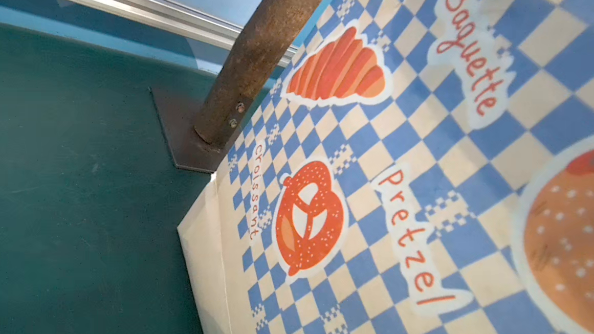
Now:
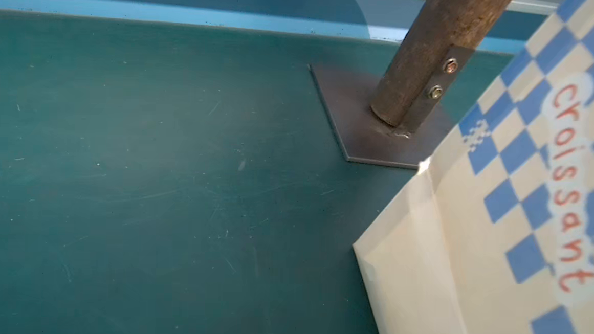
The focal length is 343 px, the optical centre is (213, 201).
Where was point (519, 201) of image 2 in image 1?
[243, 199]
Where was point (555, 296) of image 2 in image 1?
[248, 242]
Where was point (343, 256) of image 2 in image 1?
[170, 235]
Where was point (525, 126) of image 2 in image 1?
[247, 161]
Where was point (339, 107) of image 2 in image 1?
[171, 125]
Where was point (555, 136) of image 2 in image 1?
[254, 168]
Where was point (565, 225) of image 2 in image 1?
[253, 210]
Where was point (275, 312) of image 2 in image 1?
[122, 273]
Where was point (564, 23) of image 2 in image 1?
[261, 113]
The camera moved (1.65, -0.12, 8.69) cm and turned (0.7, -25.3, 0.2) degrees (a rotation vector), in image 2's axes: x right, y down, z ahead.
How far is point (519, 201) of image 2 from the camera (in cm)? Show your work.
In image 1: (243, 199)
Lens distortion: small
Corrected for the turn = (243, 199) rotated by (-0.7, 25.3, -0.2) degrees = (413, 203)
Shift in x = 413 - 519 = -106 px
Pixels from centre = 413 - 213 = 200 px
Depth = (focal length × move right - pixels from centre × move ahead) / shift = (343 × 1.65 - 200 × 8.69) / (-106) = (565.95 - 1738) / (-106) = -1172.05 / (-106) = 11.1 cm
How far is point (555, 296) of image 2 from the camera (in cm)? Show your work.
In image 1: (248, 242)
Lens distortion: small, but non-square pixels can throw off triangulation
Estimated depth ≈ 9.9 cm
